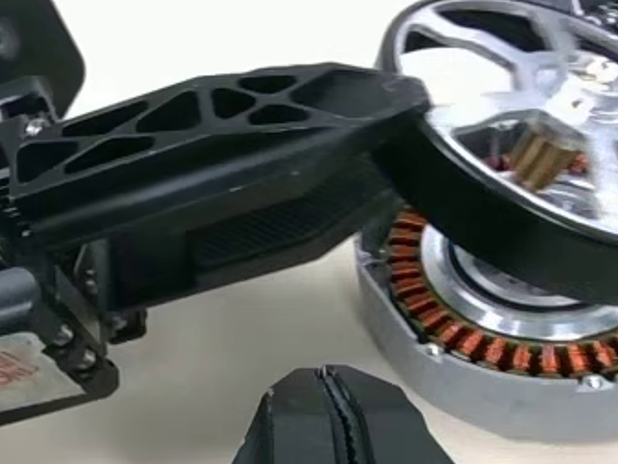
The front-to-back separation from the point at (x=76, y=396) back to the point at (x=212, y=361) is three inches.
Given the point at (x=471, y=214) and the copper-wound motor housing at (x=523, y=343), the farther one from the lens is the copper-wound motor housing at (x=523, y=343).
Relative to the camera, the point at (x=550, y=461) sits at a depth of seven inches.
